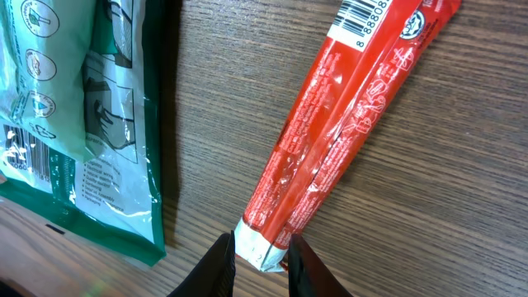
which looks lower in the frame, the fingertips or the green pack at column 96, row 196 the fingertips
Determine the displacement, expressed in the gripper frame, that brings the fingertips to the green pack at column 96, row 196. left 102 mm / down 24 mm / forward 63 mm
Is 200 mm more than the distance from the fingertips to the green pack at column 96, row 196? yes
